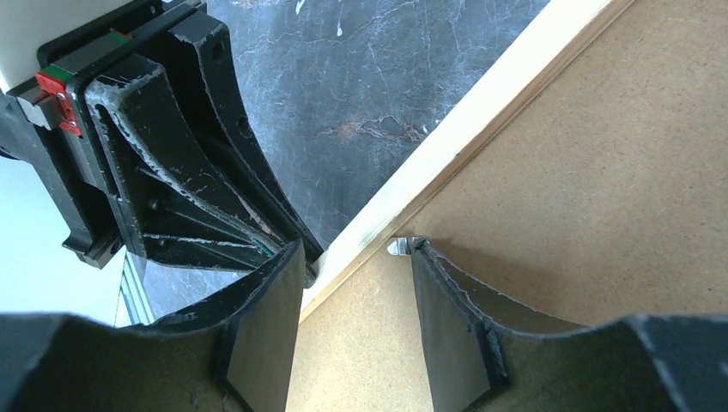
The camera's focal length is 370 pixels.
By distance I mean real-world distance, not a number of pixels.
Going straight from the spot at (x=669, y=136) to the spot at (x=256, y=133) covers 23.8 cm.
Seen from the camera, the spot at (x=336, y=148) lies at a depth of 20.8 cm.
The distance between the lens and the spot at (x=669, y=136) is 9.8 cm.
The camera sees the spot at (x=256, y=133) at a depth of 27.1 cm.
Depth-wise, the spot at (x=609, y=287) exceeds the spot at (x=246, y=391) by 3.3 cm.
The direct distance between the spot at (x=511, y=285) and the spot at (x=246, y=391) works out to 9.2 cm.
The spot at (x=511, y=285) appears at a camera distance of 12.8 cm.
